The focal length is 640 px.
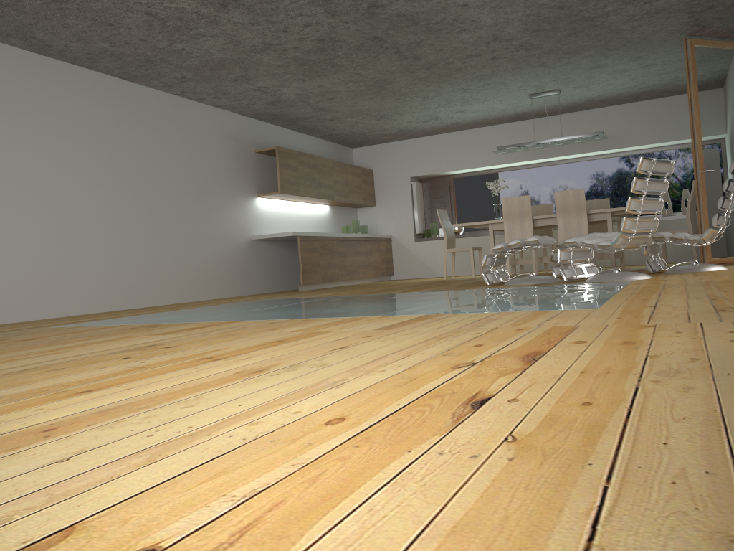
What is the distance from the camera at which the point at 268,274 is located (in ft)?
29.4

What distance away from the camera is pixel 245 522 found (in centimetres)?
68

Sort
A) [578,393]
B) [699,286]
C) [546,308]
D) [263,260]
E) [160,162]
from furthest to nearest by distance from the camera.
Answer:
[263,260], [160,162], [699,286], [546,308], [578,393]

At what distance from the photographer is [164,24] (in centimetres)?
543

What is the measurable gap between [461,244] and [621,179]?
2724mm

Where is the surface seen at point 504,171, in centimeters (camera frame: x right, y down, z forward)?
(235, -146, 1086)

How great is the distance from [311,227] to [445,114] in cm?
271

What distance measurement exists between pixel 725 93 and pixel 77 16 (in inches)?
253

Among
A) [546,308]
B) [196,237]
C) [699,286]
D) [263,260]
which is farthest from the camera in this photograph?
[263,260]

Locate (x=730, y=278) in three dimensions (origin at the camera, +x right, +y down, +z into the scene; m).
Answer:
(2.58, 0.15, 4.52)

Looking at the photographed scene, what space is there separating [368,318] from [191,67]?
442cm

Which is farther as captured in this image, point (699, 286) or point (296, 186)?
point (296, 186)

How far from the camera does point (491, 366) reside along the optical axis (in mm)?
1546

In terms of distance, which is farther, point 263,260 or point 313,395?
point 263,260

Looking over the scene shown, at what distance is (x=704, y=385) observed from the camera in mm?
1171

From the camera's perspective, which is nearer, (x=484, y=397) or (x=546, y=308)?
(x=484, y=397)

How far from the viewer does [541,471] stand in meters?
0.77

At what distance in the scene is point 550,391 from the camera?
47.8 inches

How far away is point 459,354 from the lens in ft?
5.82

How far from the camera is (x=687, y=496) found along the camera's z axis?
661 mm

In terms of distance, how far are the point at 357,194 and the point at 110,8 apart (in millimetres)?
6147

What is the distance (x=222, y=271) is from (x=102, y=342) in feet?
16.9

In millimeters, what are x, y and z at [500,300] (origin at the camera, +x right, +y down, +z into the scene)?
(821, 269, 3902)
